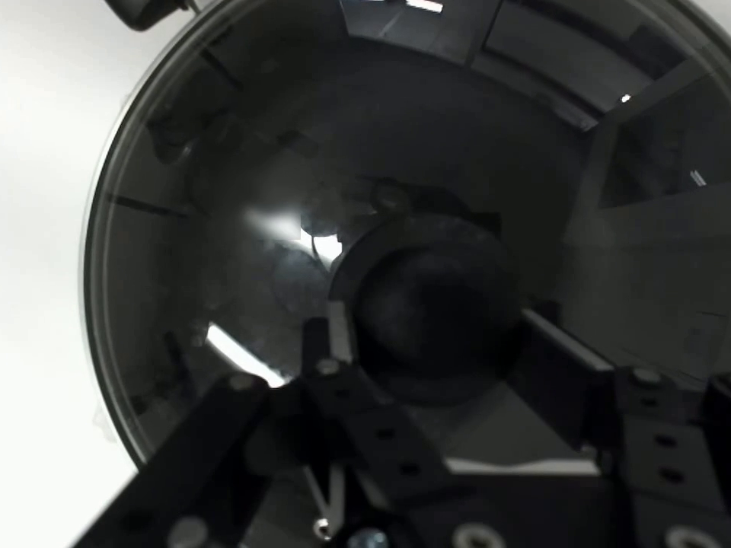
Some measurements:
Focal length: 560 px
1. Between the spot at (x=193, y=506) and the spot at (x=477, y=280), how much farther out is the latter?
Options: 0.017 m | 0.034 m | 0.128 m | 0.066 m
0.066 m
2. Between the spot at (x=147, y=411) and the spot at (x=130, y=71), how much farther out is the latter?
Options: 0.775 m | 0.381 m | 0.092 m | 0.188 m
0.092 m
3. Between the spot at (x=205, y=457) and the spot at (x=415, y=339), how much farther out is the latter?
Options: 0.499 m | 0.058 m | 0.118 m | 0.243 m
0.058 m
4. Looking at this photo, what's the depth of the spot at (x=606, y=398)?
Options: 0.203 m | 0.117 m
0.117 m
